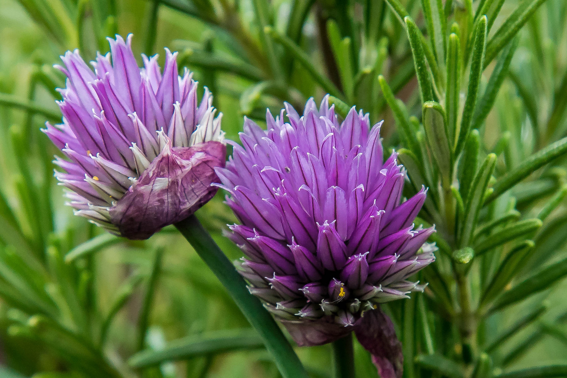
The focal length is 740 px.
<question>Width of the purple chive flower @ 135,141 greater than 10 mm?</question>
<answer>yes</answer>
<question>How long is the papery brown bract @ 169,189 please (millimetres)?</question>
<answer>about 19 mm</answer>
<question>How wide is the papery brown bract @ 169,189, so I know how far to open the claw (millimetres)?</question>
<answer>about 9 mm</answer>
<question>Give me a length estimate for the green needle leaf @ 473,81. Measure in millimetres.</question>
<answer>about 21 mm</answer>
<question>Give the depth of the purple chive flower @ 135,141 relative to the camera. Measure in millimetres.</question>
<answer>about 104 mm</answer>
